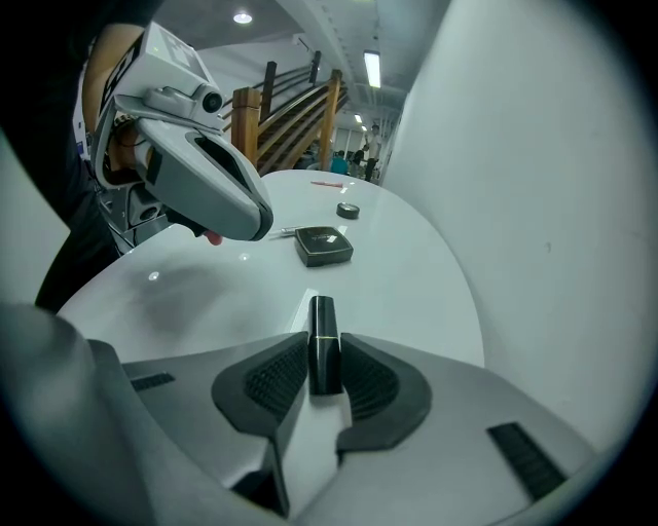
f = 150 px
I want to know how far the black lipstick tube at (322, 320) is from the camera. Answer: Approximately 11.9 centimetres.
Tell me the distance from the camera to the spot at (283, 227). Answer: That's 25.4 centimetres.
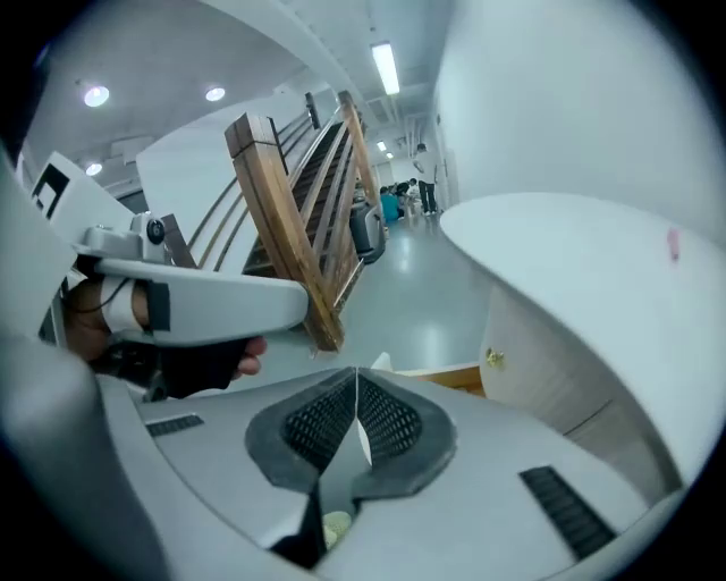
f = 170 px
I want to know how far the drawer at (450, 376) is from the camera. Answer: Approximately 38.7 centimetres.
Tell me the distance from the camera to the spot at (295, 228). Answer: That's 77.6 centimetres.
